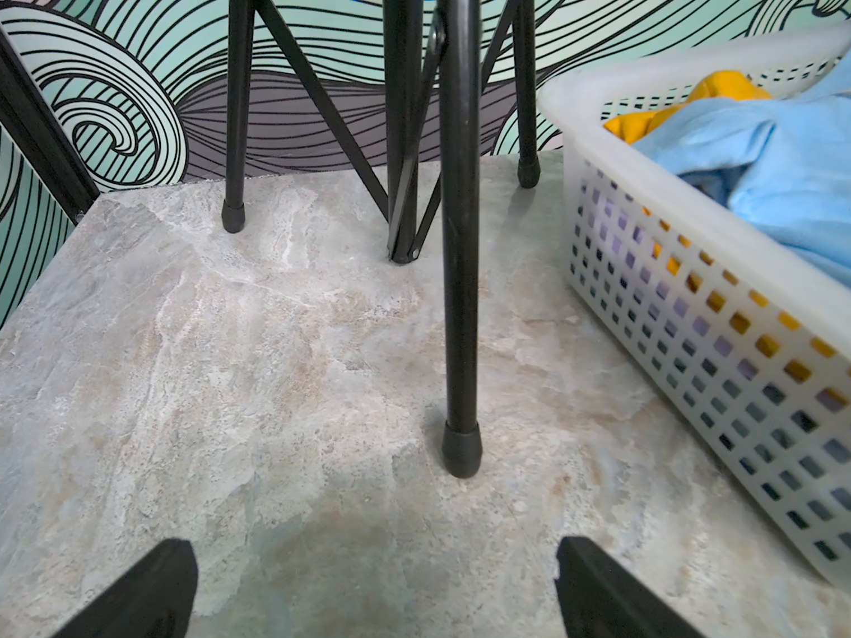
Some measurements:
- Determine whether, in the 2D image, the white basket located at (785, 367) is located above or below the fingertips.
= above
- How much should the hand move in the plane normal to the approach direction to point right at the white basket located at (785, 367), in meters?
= right: 0.135 and up: 0.024
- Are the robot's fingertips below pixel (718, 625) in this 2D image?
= no
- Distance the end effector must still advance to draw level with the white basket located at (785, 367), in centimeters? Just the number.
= 4.4
